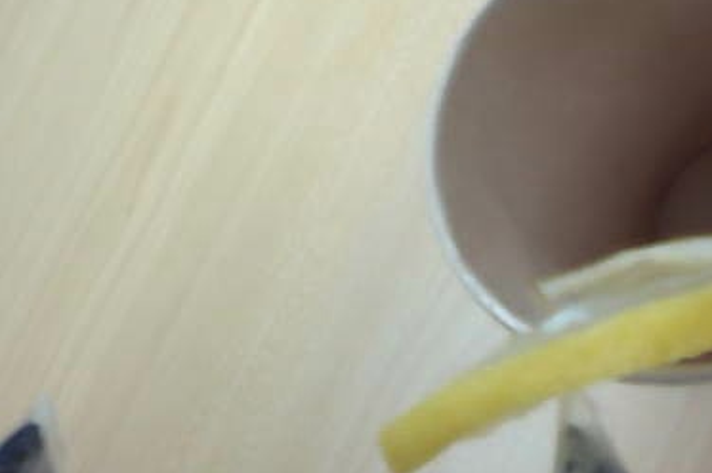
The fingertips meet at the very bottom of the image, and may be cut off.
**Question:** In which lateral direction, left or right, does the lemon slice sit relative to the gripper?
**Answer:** Going by the photo, right.

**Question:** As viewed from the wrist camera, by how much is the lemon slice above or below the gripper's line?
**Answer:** Approximately 1.0 cm up.

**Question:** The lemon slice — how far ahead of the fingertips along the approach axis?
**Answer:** Still 1.4 cm.

